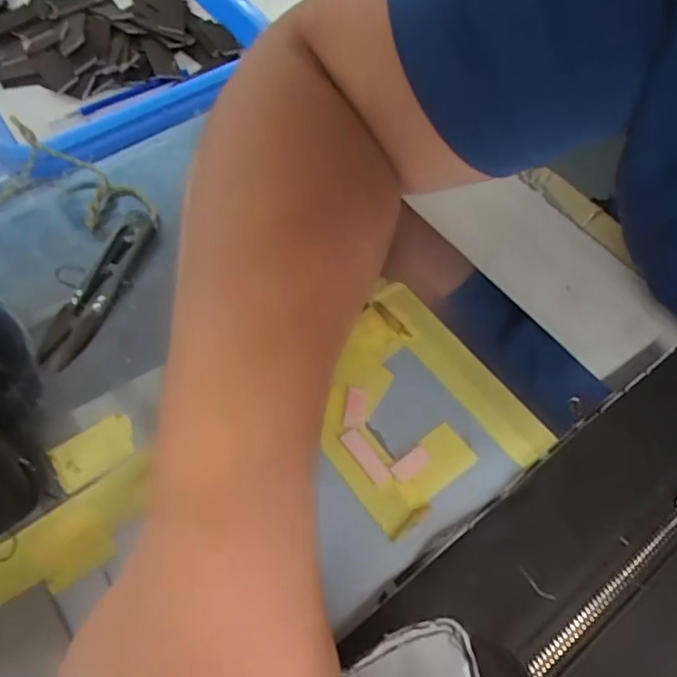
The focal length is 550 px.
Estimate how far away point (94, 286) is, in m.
0.310
